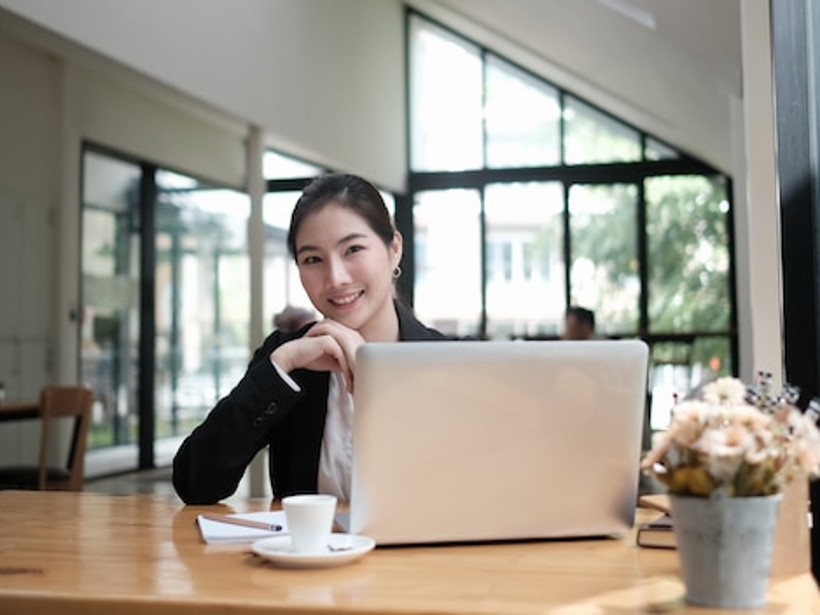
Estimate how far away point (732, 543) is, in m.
1.122
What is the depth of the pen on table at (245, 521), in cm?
160.9
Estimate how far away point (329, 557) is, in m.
1.317
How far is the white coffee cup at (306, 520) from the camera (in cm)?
135.0
